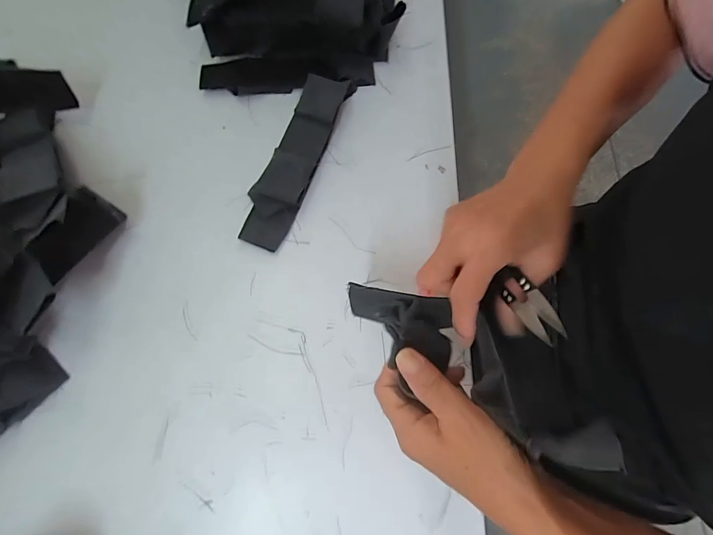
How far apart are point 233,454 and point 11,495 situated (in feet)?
0.616

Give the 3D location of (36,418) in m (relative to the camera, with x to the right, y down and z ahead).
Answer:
(-0.284, 0.134, 0.327)

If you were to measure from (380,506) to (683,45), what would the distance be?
1.376 ft

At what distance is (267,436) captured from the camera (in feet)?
1.062

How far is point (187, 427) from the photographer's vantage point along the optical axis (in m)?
0.325

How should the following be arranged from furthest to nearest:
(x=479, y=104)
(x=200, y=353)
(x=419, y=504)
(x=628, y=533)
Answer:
(x=479, y=104), (x=200, y=353), (x=419, y=504), (x=628, y=533)

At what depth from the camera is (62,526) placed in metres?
0.302

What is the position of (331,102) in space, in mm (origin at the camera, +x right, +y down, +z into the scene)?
(-27, -178, 397)

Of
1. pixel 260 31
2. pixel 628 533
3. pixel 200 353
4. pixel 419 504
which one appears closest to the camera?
pixel 628 533

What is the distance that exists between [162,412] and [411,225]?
294 mm

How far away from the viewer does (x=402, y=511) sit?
30.2 cm

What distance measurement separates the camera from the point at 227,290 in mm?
359

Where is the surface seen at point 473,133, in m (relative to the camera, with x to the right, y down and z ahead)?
(0.431, -0.493, 1.350)

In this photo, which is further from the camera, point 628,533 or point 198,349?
point 198,349

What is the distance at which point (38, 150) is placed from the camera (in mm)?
359

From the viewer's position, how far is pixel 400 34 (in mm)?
438

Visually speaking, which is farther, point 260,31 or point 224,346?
point 260,31

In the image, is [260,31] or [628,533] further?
[260,31]

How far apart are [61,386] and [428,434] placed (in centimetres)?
33.1

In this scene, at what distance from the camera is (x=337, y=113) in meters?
0.400

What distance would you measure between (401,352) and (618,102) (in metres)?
0.238

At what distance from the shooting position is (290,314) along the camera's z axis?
35.3 cm

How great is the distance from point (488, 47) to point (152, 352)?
4.777 feet
